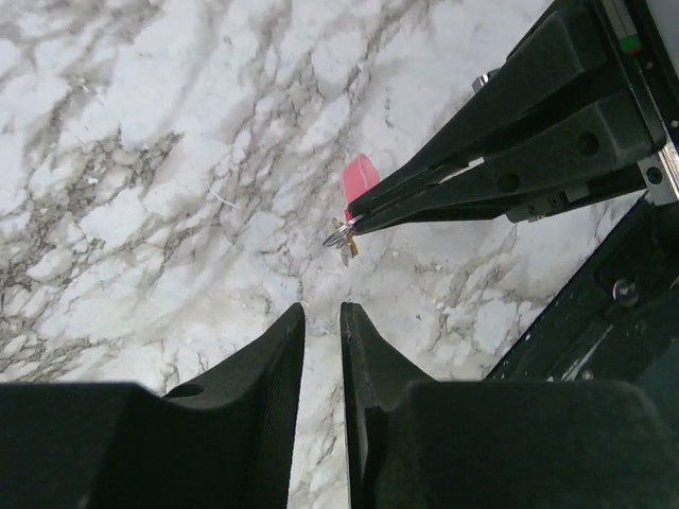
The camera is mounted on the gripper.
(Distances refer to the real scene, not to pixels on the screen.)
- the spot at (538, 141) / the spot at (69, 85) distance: 42 cm.
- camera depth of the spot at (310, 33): 42 cm.
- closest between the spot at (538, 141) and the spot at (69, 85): The spot at (538, 141).
